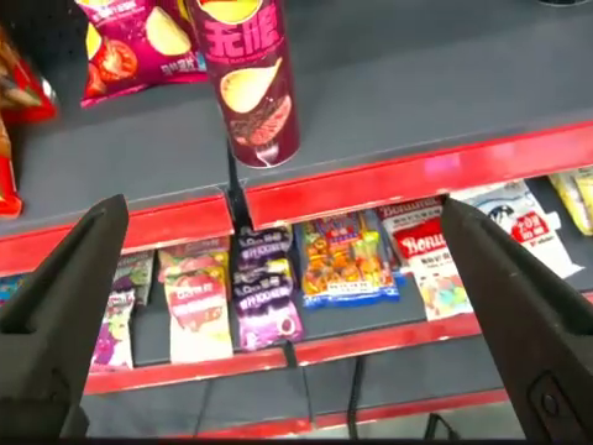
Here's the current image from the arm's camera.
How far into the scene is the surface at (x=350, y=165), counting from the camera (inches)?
13.9 inches.
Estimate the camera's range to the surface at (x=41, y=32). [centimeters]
49.0 centimeters.
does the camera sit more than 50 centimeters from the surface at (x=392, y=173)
Nope.
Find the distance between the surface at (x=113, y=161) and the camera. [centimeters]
39.6 centimeters.
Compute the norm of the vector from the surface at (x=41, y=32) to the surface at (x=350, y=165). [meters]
0.441 meters.
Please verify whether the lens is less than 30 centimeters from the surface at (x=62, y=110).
Nope.
